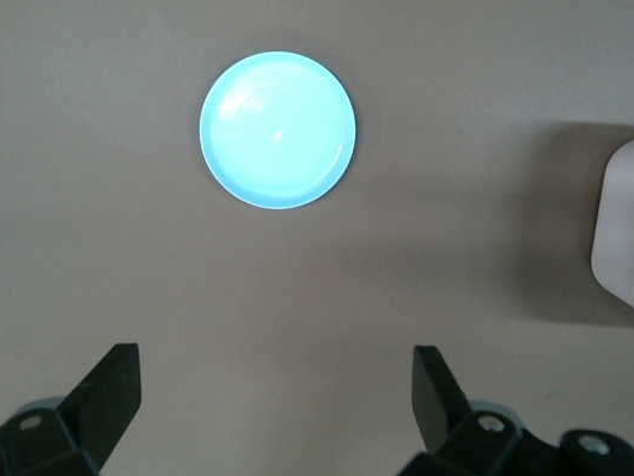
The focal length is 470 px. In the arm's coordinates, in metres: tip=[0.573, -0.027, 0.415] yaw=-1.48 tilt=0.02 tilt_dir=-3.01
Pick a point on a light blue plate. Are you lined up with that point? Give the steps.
Light blue plate: at (275, 116)
Spot straight below the gripper: (297, 211)
Error right in the picture ≈ -0.023 m
Error up in the picture ≈ 0.118 m
Picture right, in the arm's axes = (cos(yaw), sin(yaw)) = (cos(-1.48), sin(-1.48)) = (0.091, -0.996)
Picture up, in the arm's axes = (-sin(yaw), cos(yaw)) = (0.996, 0.091)
Move = error right × picture right + error up × picture up = -0.023 × (0.091, -0.996) + 0.118 × (0.996, 0.091) = (0.115, 0.034) m
Goal = tip + move = (0.573, -0.027) + (0.115, 0.034) = (0.688, 0.007) m
Distance to move = √(0.115² + 0.034²) = 0.120 m
Lined up (within 0.02 m)? 0.120 ≥ 0.02, so no
